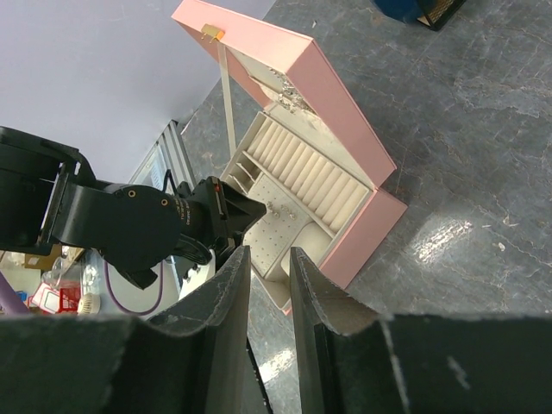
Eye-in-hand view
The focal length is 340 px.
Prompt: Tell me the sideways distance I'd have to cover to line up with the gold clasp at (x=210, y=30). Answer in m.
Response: Roughly 0.051m to the left.

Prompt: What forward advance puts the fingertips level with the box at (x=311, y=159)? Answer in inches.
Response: 9.1in more.

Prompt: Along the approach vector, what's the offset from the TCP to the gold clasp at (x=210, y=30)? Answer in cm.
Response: Something like 21.4cm.

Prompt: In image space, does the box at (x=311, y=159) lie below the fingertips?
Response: No.

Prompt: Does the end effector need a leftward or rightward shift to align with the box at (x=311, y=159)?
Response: The box at (x=311, y=159)? right.

